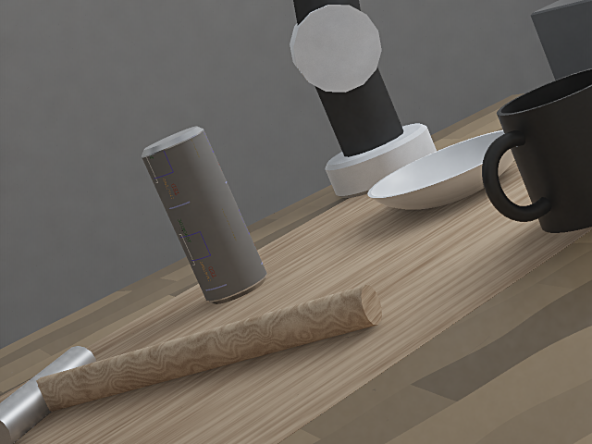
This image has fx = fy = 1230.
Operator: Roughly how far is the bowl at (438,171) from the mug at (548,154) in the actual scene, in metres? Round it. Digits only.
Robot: 0.30
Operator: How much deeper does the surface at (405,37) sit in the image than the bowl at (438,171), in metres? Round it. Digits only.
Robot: 3.20
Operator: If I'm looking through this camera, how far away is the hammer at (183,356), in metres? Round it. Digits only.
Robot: 0.79
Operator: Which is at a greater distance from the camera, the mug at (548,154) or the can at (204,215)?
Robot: can
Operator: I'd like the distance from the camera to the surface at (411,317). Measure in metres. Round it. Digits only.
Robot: 0.73
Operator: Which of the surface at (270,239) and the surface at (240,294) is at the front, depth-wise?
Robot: surface at (240,294)
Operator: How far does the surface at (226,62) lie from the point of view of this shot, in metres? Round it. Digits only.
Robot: 4.31
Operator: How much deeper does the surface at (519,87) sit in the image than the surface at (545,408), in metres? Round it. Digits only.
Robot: 3.74
